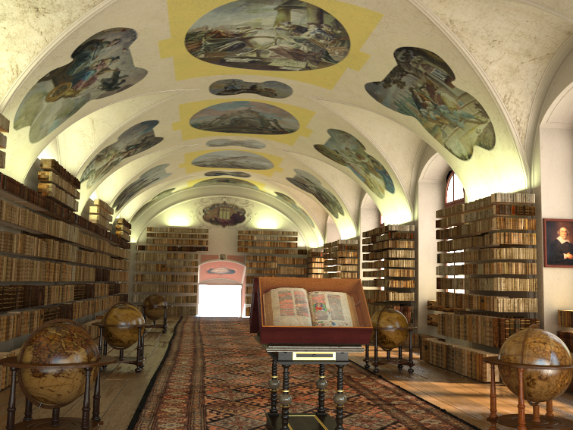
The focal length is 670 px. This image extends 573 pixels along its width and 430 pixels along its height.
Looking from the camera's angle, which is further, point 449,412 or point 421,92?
point 421,92

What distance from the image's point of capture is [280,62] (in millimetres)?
17063

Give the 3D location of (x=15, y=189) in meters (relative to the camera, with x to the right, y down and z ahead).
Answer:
(-5.36, -0.51, 13.34)

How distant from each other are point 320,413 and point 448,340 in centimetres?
1327

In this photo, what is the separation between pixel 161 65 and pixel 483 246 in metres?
8.69

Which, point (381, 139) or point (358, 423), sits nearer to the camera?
point (358, 423)

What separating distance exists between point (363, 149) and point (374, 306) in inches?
214

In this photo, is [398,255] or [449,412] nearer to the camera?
[449,412]

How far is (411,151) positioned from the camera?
69.8 feet

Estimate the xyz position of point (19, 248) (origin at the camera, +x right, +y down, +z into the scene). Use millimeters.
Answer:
(-5435, 676, 13746)

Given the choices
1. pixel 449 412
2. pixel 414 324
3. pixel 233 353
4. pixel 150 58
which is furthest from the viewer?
pixel 414 324

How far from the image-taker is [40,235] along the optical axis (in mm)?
17008

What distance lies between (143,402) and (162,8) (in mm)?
7374

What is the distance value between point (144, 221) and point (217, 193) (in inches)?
174

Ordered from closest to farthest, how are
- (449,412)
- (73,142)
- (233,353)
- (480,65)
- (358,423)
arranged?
(358,423)
(449,412)
(480,65)
(233,353)
(73,142)

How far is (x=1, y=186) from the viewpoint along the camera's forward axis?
12316 mm

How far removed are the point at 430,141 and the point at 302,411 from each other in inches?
388

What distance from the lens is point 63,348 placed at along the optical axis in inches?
294

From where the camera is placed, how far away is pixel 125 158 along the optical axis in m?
24.0

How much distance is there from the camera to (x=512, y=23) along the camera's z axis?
488 inches

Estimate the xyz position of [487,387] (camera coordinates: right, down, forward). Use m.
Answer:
(3.82, 3.28, 12.80)

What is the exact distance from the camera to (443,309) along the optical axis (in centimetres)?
1995

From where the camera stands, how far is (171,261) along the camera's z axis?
37.2m
